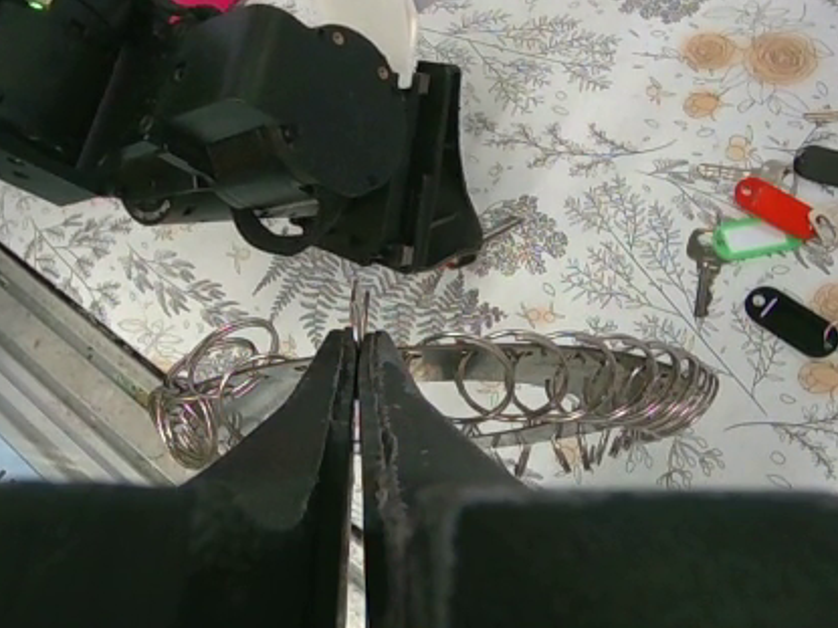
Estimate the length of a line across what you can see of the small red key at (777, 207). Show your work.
True size ~ 4.4 cm
Opposite edges: (738, 186), (812, 227)
Size in pixels = sqrt((812 - 738)**2 + (227 - 186)**2) = 85 px
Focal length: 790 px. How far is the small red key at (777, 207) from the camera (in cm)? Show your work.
Distance from the camera = focal length * true size / size in pixels = 790 * 4.4 / 85 = 40.9 cm
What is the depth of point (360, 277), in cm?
48.1
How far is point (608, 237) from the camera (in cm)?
45.8
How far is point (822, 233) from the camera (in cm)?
42.5
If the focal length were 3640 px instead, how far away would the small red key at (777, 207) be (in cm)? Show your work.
Distance from the camera = focal length * true size / size in pixels = 3640 * 4.4 / 85 = 188.4 cm
